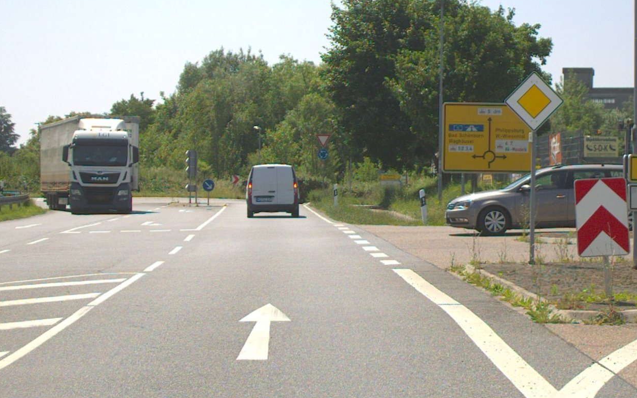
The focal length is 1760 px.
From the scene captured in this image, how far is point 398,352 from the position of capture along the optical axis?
14.4 m

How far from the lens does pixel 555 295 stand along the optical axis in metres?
18.9

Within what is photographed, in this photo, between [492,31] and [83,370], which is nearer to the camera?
[83,370]

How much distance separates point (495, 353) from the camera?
14.2 meters

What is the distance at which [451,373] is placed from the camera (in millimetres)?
13063

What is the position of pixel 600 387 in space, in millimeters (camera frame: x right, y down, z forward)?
(1960, 1299, 12189)

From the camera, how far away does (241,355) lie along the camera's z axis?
1440 cm

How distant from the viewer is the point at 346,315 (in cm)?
1776

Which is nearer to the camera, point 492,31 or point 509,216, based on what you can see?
point 509,216

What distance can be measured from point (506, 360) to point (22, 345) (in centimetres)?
433

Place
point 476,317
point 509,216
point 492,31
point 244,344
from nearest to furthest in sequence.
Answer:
point 244,344 → point 476,317 → point 509,216 → point 492,31

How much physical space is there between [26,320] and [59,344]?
2.32 metres

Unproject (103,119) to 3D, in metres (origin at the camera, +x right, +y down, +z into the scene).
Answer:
(-8.91, -3.26, 72.86)

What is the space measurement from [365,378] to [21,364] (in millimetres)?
2864

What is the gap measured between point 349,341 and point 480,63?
180 feet

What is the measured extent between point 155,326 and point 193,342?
1648 mm

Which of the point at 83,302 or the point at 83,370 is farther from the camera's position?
the point at 83,302

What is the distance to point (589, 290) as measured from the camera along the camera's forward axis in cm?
1955

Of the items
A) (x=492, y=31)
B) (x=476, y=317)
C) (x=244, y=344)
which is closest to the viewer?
(x=244, y=344)

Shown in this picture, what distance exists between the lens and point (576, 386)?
12.4m

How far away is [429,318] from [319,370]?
3.94 meters

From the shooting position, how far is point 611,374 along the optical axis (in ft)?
42.4

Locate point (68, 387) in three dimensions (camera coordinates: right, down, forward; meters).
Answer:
(-1.76, 1.32, 12.39)
